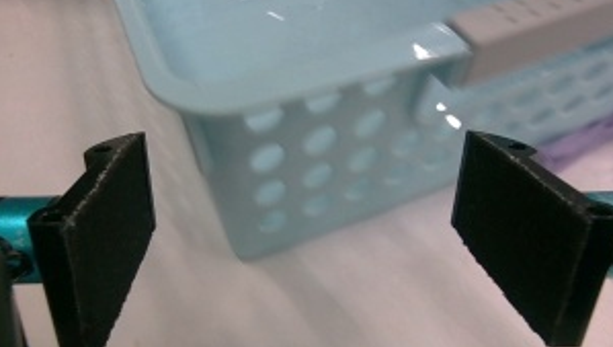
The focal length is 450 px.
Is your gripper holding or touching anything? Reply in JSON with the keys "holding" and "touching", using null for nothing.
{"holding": null, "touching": null}
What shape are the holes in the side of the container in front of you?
The holes are rounded ovals.
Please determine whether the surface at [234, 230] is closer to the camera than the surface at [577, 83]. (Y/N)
Y
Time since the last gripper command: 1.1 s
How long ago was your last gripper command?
1.1 s ago
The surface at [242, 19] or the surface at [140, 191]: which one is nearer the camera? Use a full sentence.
In the depth comparison of the surface at [242, 19] and the surface at [140, 191], the closer one is the surface at [140, 191].
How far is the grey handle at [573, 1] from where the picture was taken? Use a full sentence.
In this image, the depth of the grey handle at [573, 1] is roughly 13.8 cm.
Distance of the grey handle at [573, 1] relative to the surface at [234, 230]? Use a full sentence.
The distance separating the surface at [234, 230] and the grey handle at [573, 1] is roughly 12.1 cm.
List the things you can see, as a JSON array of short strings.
["light blue plastic basket", "grey handle", "black gripper fingers", "pale surface", "purple object"]
